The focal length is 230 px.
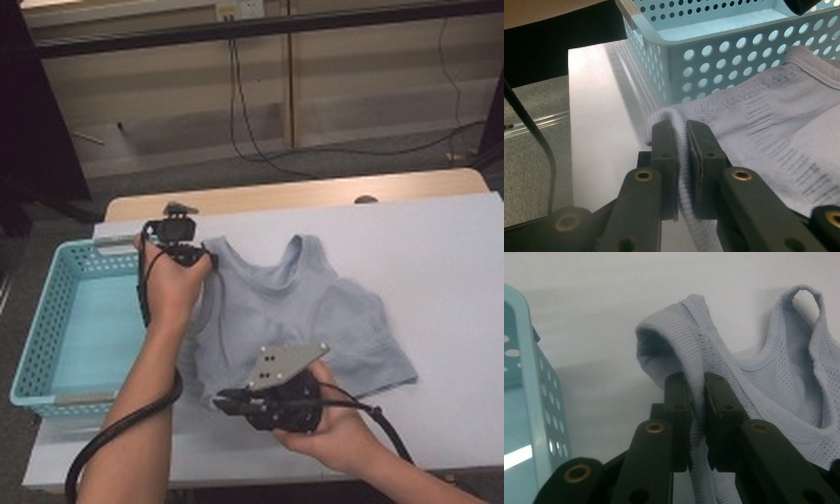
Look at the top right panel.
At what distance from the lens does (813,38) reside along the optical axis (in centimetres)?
21.0

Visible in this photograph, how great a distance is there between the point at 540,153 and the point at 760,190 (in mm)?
1197

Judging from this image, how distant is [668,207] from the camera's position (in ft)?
0.25

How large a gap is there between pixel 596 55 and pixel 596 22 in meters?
0.99

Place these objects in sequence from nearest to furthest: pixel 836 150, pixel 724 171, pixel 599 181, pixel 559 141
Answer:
pixel 724 171 < pixel 836 150 < pixel 599 181 < pixel 559 141

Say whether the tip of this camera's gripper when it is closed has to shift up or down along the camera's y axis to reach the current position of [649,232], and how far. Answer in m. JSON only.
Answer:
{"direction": "down", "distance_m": 0.017}

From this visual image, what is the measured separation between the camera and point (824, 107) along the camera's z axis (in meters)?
0.19

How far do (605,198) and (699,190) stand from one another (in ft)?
0.38

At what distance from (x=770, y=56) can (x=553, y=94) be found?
1.41 m

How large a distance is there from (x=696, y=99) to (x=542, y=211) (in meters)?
0.91

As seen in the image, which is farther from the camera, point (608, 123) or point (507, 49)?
point (507, 49)

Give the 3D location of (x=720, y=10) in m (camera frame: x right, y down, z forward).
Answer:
(0.078, -0.186, 0.373)

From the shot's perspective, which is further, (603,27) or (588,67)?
(603,27)

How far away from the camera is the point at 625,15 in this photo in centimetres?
22.9

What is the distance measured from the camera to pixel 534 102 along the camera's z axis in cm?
131.8

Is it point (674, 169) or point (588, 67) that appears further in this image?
point (588, 67)

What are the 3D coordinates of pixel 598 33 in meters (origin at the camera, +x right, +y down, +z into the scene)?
(-0.393, -0.500, 1.200)

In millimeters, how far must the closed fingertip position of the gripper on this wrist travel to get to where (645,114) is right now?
124

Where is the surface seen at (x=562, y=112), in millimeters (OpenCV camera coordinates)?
(-618, -74, 1245)

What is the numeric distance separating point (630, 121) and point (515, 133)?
47.41 inches

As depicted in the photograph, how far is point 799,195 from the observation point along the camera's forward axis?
0.13 m

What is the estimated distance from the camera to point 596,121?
228mm

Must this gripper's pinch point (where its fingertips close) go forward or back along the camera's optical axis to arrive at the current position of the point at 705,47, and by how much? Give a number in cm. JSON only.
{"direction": "forward", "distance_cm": 6.2}

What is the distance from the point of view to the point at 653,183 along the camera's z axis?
6.6 centimetres

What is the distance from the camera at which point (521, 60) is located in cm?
116.0

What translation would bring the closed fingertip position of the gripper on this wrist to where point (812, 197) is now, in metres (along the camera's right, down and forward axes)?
(0.073, 0.032, 0.014)

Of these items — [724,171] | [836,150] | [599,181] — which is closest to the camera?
[724,171]
